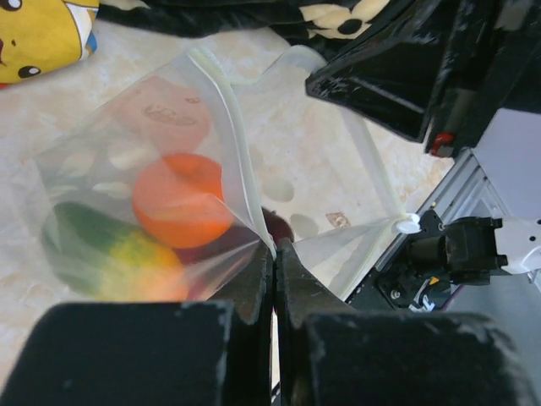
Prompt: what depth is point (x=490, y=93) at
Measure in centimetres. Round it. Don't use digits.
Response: thirteen centimetres

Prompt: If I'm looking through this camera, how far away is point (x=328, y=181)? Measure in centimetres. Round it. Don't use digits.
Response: forty-nine centimetres

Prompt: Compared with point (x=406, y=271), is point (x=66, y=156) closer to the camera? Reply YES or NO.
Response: YES

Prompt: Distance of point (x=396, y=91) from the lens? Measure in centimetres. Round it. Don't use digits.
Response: eighteen centimetres

